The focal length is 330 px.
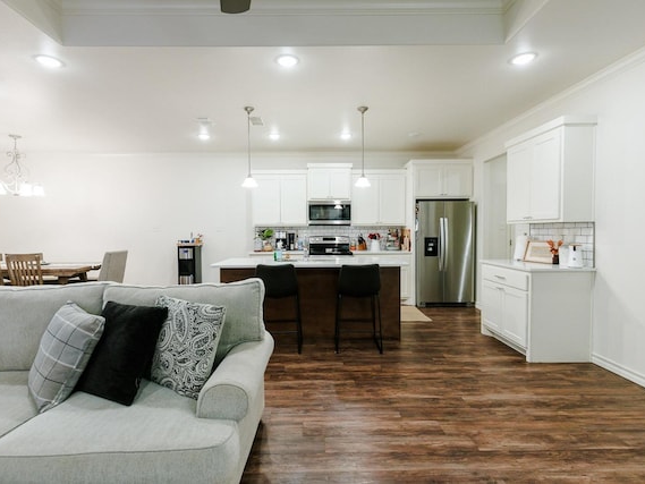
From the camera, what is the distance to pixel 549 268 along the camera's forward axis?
10.1 feet

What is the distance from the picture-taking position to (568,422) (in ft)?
6.98

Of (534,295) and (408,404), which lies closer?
(408,404)

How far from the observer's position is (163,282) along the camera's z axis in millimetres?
5748

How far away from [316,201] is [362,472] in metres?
4.31

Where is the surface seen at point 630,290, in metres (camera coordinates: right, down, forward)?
(2.54, 0.40, 2.75)

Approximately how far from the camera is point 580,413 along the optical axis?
88.1 inches

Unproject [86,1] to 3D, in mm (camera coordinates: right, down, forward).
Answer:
(-1692, -1721, 2306)

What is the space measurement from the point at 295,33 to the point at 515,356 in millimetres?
3483

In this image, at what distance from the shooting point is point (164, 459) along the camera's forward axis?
1170 mm

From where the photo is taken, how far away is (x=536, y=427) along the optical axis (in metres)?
2.06

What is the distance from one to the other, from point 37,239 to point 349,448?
21.2ft

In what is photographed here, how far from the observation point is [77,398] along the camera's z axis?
147 cm

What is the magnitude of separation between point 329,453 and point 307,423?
307 millimetres

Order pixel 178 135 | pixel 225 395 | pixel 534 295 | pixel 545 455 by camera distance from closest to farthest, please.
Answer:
pixel 225 395, pixel 545 455, pixel 534 295, pixel 178 135

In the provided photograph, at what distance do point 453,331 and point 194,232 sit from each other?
14.6 ft

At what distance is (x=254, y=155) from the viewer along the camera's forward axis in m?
5.79

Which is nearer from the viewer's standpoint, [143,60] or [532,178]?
[143,60]

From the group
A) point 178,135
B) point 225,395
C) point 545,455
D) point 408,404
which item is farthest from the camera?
point 178,135

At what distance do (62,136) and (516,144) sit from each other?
6.08 metres

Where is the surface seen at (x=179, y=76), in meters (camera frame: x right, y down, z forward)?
(-1.29, -1.49, 2.92)

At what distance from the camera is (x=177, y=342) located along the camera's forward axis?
62.4 inches
